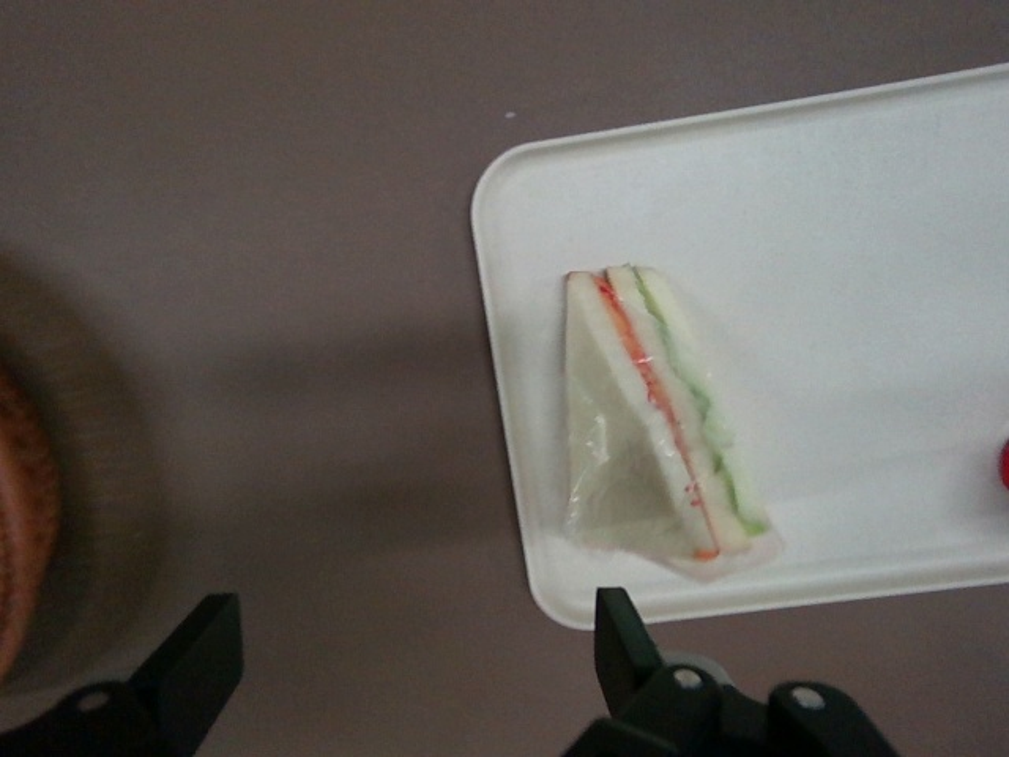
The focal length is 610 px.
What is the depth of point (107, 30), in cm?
30.7
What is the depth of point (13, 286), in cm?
33.5
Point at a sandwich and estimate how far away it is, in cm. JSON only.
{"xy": [659, 489], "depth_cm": 31.8}
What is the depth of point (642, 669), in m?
0.114
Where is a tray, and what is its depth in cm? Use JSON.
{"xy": [828, 232], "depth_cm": 31.2}
